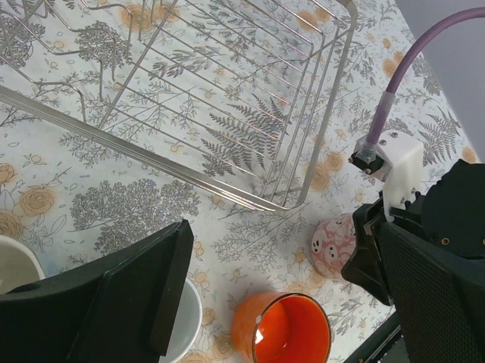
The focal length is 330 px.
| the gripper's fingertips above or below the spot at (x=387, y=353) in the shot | Above. |
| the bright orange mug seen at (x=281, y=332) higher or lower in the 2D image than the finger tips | Lower. |
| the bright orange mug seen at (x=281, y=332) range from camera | 15 in. |
